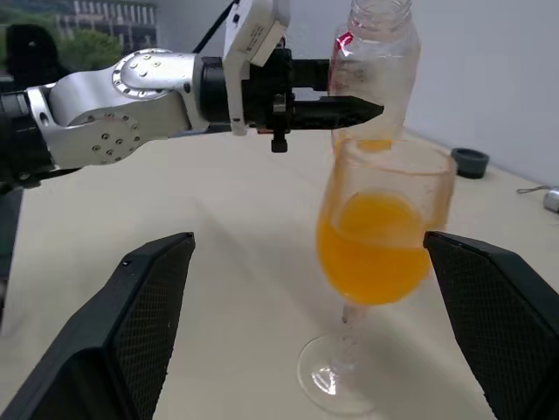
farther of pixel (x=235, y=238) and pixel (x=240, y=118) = pixel (x=235, y=238)
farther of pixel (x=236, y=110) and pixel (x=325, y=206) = pixel (x=236, y=110)
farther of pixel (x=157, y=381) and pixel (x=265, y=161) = pixel (x=265, y=161)
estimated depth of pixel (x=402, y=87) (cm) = 24.5
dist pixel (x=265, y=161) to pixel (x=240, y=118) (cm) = 34.6
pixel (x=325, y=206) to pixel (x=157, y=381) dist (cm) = 13.7
